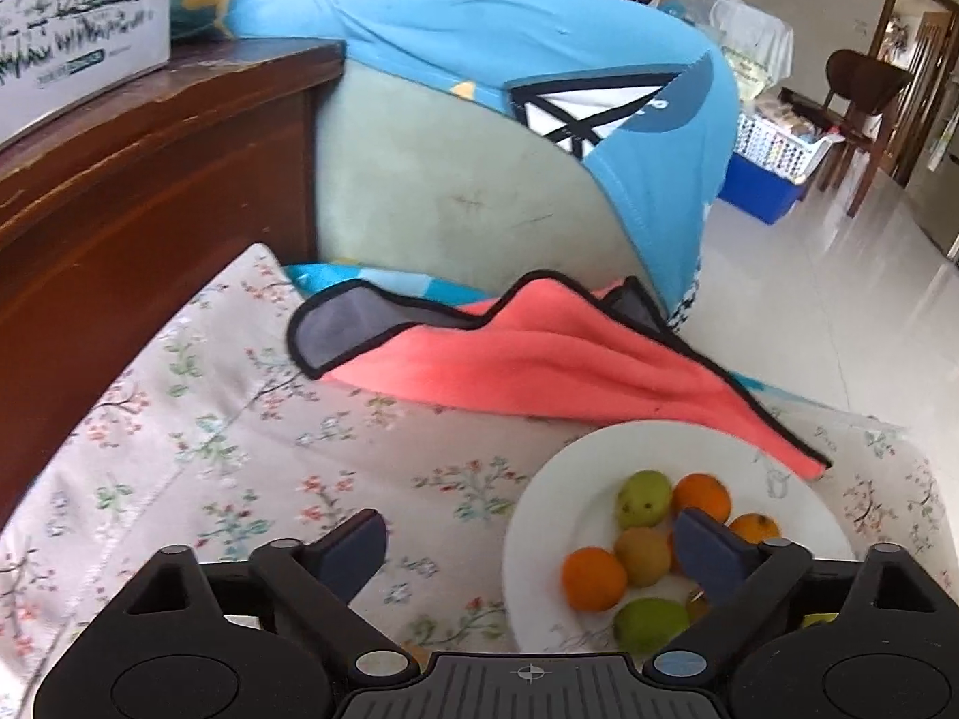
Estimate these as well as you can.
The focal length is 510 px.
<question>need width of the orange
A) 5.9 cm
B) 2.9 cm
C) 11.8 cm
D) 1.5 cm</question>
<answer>B)</answer>
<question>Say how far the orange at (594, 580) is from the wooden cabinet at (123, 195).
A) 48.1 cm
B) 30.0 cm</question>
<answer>B)</answer>
